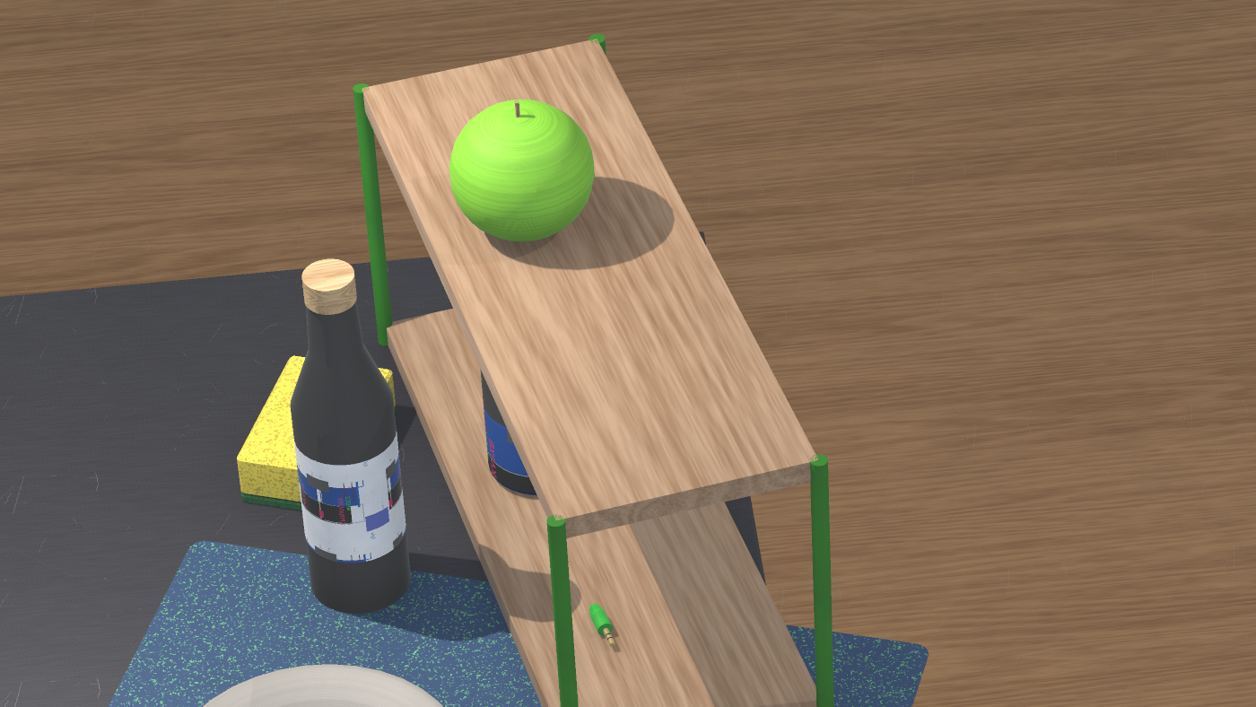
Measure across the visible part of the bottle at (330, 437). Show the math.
Real span: about 5.9 cm
Endpoints: (294, 441), (395, 430)
Span in pixels = sqrt((395 - 294)^2 + (441 - 430)^2) = 102 px
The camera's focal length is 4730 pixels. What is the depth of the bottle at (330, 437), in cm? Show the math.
Distance = focal length * real span / span in pixels = 4730 * 5.9 / 102 = 273.6 cm
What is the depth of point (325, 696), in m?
2.73
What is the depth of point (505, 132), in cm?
271.4
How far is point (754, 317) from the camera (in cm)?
449.4
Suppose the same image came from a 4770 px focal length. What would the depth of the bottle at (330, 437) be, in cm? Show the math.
Distance = focal length * real span / span in pixels = 4770 * 5.9 / 102 = 275.9 cm
